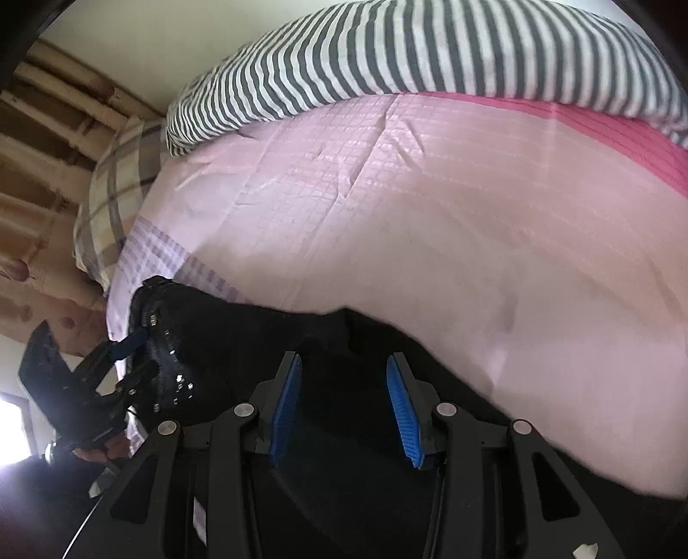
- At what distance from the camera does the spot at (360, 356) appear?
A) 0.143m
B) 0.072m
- A)
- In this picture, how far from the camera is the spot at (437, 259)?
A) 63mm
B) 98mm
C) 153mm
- C)
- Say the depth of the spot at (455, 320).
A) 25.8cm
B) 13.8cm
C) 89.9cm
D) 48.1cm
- B)
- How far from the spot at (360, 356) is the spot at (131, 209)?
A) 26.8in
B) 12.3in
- A)
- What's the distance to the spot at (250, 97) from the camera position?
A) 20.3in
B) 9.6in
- B)
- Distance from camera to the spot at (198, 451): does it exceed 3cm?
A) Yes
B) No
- A)
